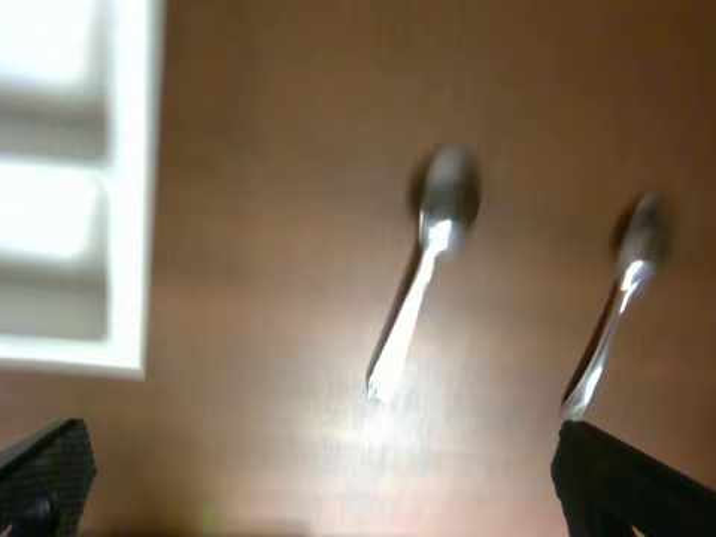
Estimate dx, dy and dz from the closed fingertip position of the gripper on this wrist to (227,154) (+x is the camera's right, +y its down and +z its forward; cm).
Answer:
(-7.1, -10.4, 19.3)

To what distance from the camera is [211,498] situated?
0.393 meters

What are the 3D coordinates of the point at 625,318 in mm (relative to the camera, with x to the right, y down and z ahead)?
(211, 39, 399)

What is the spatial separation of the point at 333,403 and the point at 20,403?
0.228 m

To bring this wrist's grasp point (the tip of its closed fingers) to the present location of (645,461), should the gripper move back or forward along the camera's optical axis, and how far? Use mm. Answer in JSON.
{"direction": "back", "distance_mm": 17}

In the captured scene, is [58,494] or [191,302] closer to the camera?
[58,494]

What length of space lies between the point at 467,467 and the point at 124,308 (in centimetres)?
31.8

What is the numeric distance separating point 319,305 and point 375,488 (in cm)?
19.0

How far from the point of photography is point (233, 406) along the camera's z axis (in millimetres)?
361

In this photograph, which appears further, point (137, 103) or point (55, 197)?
point (55, 197)

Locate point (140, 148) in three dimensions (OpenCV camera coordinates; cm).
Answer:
(-10.7, -5.9, 23.1)

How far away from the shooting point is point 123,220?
24.5cm

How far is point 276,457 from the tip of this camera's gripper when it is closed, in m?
0.322

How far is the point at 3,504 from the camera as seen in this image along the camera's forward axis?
67 mm

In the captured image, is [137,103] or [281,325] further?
[281,325]

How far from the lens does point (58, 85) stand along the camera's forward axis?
252mm

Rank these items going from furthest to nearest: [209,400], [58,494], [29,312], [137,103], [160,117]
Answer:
[209,400] > [29,312] > [160,117] > [137,103] > [58,494]

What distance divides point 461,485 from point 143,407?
283 mm

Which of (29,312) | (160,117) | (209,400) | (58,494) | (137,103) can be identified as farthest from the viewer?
(209,400)

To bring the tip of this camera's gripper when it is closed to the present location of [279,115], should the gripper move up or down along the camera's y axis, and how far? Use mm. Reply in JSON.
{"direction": "up", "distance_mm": 126}

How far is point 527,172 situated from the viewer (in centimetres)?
33.1

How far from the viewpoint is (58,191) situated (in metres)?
0.275

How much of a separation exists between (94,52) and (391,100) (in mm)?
170

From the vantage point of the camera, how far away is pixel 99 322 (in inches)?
12.18

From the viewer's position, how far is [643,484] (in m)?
0.073

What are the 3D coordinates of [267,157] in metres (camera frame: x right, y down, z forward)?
(-0.056, -0.068, 0.293)

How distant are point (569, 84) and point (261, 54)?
19.1 centimetres
